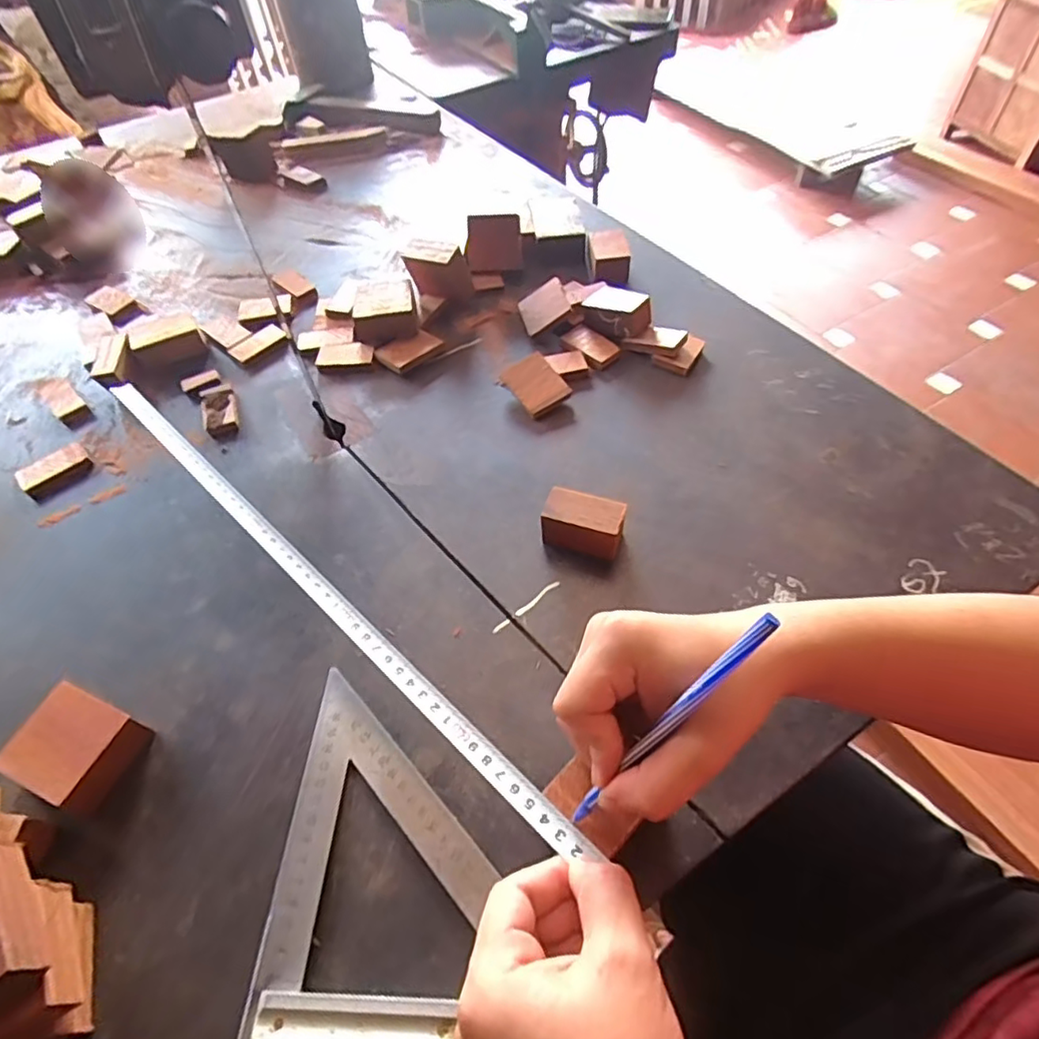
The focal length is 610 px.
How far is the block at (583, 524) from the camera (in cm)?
43.6
